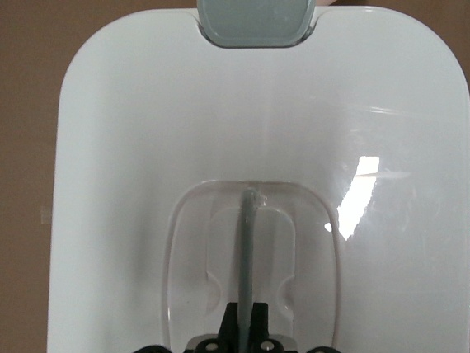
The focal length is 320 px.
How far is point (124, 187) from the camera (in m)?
0.190
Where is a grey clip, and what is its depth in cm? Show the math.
Location: (233, 24)
Opposite edges: (200, 23), (309, 23)
Apparent size = 309 − 200 = 109 px
Actual size ≈ 6.0 cm
Depth = focal length × actual size ÷ apparent size = 320 × 6.0 ÷ 109 = 17.6 cm
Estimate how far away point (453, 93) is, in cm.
17.7
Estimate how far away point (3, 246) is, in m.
0.399
